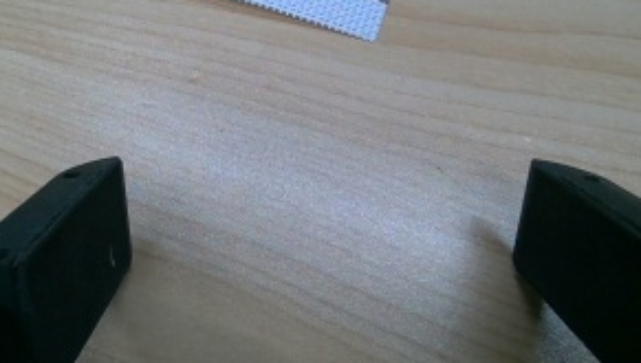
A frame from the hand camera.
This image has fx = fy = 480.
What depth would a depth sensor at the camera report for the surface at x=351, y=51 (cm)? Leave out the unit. 12.8
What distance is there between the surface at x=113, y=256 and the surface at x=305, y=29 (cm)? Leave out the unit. 8.1
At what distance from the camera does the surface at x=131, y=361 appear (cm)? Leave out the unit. 9.2
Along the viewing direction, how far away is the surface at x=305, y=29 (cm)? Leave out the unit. 13.0
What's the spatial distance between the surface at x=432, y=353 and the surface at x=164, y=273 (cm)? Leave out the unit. 5.6
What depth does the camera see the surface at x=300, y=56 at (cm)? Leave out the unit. 12.6
